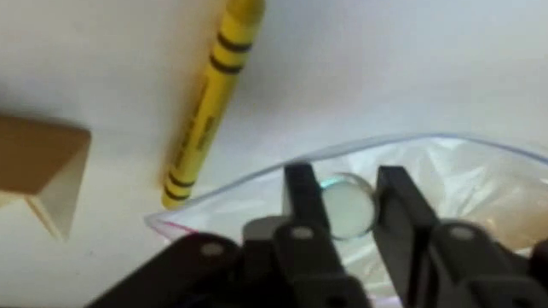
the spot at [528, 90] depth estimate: 189 mm
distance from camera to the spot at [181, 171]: 167 mm
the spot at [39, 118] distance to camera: 145 mm
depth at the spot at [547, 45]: 173 mm
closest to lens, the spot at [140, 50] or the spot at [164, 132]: the spot at [140, 50]
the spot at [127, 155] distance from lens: 166 mm
